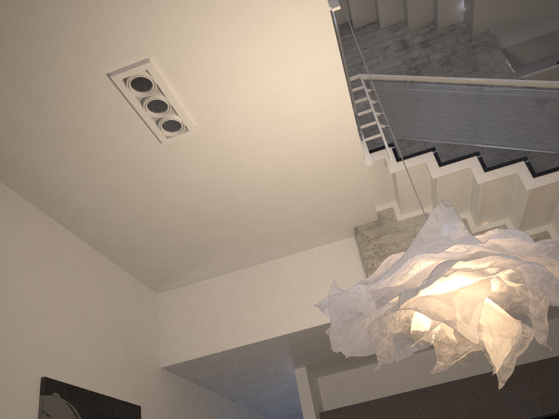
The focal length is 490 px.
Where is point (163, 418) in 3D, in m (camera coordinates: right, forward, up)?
(-1.11, 4.59, -2.00)

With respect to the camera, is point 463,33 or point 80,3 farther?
point 463,33

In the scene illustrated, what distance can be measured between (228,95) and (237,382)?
151 inches

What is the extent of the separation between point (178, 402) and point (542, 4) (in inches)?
227

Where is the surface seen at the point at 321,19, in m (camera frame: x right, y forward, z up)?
(0.24, 2.85, 1.08)

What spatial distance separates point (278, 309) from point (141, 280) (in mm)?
1435

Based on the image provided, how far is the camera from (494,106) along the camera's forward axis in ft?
13.2

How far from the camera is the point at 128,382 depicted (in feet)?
13.8

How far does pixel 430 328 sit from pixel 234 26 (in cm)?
194

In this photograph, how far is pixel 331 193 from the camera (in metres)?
4.30

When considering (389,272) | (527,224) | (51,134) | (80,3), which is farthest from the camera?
(527,224)

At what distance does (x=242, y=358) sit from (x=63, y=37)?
3534 mm

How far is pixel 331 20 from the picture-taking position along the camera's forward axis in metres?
2.87

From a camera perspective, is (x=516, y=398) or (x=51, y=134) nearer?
(x=51, y=134)

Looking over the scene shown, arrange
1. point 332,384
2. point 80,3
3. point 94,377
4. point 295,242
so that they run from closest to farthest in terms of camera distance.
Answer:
point 80,3 → point 94,377 → point 295,242 → point 332,384

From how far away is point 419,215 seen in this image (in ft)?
15.4

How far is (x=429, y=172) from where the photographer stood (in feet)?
13.0

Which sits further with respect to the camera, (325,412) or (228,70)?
(325,412)

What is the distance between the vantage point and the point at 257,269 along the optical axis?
5124mm

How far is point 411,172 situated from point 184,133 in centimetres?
195

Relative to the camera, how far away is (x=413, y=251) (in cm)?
161

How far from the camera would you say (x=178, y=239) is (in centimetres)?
448

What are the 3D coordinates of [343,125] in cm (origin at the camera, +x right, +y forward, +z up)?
(47, 361, 61)
